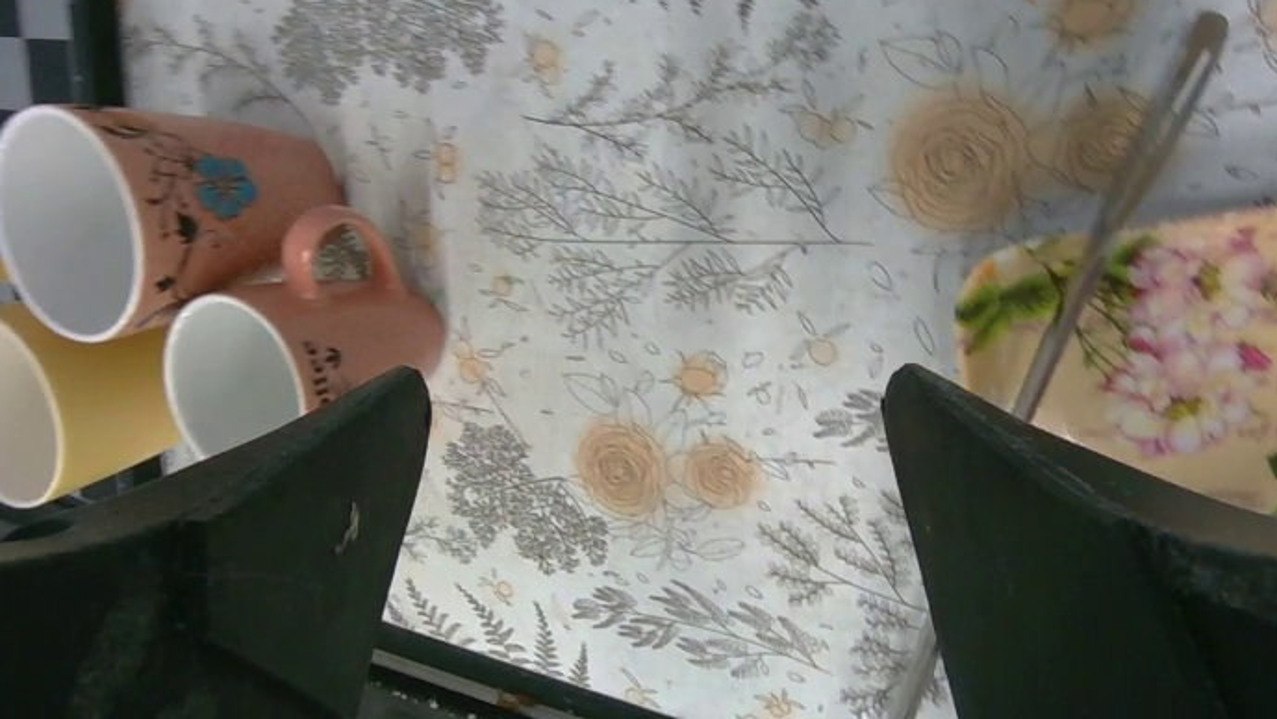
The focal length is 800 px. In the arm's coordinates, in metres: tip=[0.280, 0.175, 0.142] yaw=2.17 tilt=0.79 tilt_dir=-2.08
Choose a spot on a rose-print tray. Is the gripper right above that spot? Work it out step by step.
Rose-print tray: at (1244, 380)
Going straight down, the gripper lands at: (827, 266)
Error right in the image ~ 0.121 m
Error up in the image ~ -0.026 m
Image right, in the arm's axes = (cos(yaw), sin(yaw)) = (cos(2.17), sin(2.17)) = (-0.564, 0.826)
Image up, in the arm's axes = (-sin(yaw), cos(yaw)) = (-0.826, -0.564)
Move = error right * image right + error up * image up = 0.121 * (-0.564, 0.826) + (-0.026) * (-0.826, -0.564) = (-0.047, 0.115) m
Goal = tip + move = (0.280, 0.175) + (-0.047, 0.115) = (0.233, 0.290) m
Distance to move = sqrt((-0.047)**2 + 0.115**2) = 0.124 m
Lined up (within 0.02 m)? 0.124 >= 0.02, so no
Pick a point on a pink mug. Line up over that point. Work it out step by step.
Pink mug: at (284, 343)
Going straight down, the gripper lands at: (827, 266)
Error right in the image ~ -0.158 m
Error up in the image ~ -0.022 m
Image right, in the arm's axes = (cos(yaw), sin(yaw)) = (cos(2.17), sin(2.17)) = (-0.564, 0.826)
Image up, in the arm's axes = (-sin(yaw), cos(yaw)) = (-0.826, -0.564)
Move = error right * image right + error up * image up = -0.158 * (-0.564, 0.826) + (-0.022) * (-0.826, -0.564) = (0.107, -0.118) m
Goal = tip + move = (0.280, 0.175) + (0.107, -0.118) = (0.387, 0.057) m
Distance to move = sqrt(0.107**2 + (-0.118)**2) = 0.159 m
Lined up already (within 0.02 m)? 0.159 >= 0.02, so no
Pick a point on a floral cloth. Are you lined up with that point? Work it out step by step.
Floral cloth: at (699, 71)
Going straight down, the gripper lands at: (827, 266)
Error right in the image ~ -0.046 m
Error up in the image ~ 0.065 m
Image right, in the arm's axes = (cos(yaw), sin(yaw)) = (cos(2.17), sin(2.17)) = (-0.564, 0.826)
Image up, in the arm's axes = (-sin(yaw), cos(yaw)) = (-0.826, -0.564)
Move = error right * image right + error up * image up = -0.046 * (-0.564, 0.826) + 0.065 * (-0.826, -0.564) = (-0.028, -0.075) m
Goal = tip + move = (0.280, 0.175) + (-0.028, -0.075) = (0.252, 0.100) m
Distance to move = sqrt((-0.028)**2 + (-0.075)**2) = 0.080 m
Lined up (within 0.02 m)? 0.080 >= 0.02, so no
